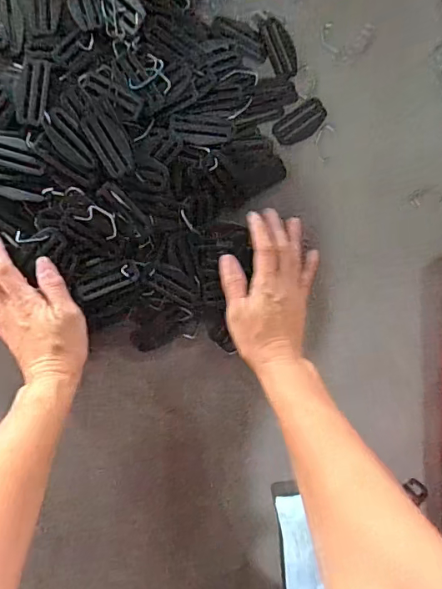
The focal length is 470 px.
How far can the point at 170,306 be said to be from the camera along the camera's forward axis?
465mm

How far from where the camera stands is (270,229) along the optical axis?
0.457 metres

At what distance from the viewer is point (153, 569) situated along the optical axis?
49.0 centimetres

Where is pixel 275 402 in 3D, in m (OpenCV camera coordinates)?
(0.045, 0.089, 0.387)

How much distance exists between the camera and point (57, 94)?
424mm

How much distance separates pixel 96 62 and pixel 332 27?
0.787 ft

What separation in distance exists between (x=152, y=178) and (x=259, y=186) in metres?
0.107

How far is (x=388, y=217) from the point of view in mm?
495

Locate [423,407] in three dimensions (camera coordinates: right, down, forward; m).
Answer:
(0.219, 0.122, 0.510)

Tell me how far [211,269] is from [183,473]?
0.215m

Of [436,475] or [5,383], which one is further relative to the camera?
[436,475]

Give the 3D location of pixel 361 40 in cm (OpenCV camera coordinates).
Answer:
(14.5, -26.2, 48.6)

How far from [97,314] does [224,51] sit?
28.2 centimetres

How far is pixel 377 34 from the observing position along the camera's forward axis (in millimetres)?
487

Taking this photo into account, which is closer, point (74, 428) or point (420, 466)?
point (74, 428)

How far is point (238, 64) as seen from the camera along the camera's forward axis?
45.8 centimetres

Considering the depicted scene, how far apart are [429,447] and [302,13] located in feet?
1.565

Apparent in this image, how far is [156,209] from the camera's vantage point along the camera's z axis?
1.460 feet

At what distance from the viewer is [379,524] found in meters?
0.280

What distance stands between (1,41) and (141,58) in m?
0.133
